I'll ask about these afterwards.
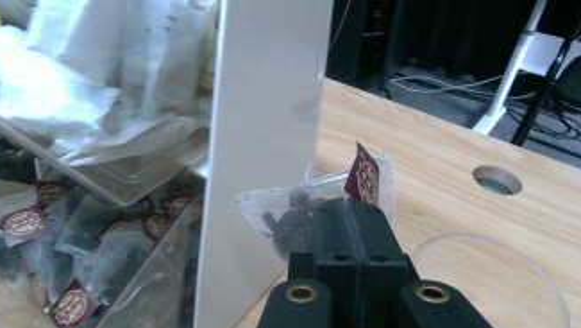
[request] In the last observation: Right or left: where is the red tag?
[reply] left
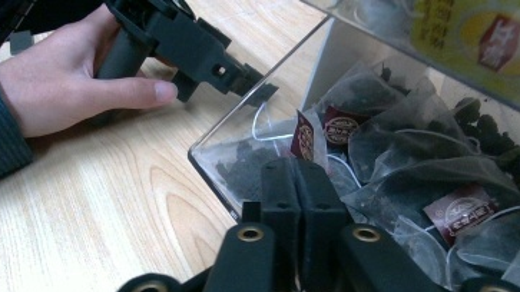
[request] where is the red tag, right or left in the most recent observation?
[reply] right
